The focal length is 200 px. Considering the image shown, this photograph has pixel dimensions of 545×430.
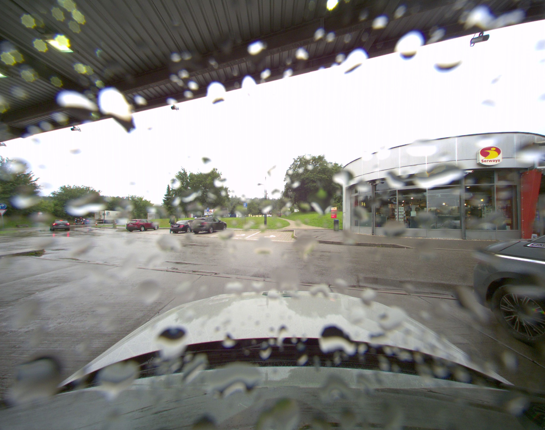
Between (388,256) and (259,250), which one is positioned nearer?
(388,256)

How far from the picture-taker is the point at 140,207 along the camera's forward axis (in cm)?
7278

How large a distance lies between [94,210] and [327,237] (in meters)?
76.1

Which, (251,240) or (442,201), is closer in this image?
(251,240)

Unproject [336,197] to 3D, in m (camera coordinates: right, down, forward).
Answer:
(13.21, -3.54, 41.63)

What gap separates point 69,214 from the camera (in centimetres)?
5595

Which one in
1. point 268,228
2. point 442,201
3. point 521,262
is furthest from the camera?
point 268,228

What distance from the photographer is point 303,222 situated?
27519 mm

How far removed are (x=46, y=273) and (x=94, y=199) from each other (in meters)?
73.7

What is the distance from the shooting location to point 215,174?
5167cm

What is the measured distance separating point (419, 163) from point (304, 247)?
27.4 ft

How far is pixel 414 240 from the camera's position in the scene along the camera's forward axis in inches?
407

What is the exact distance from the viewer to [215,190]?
52.4m

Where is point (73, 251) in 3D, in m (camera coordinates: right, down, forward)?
(-9.28, 1.70, 9.73)

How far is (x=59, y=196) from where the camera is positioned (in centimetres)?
5408

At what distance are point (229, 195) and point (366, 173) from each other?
4548cm

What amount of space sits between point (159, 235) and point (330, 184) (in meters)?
34.4

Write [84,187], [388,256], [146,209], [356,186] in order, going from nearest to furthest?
1. [388,256]
2. [356,186]
3. [84,187]
4. [146,209]

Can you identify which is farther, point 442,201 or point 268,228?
point 268,228

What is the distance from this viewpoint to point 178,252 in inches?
359

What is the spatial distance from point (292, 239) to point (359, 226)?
557cm

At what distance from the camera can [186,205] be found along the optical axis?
5817cm

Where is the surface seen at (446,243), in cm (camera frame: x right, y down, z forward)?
(839, 134, 967)
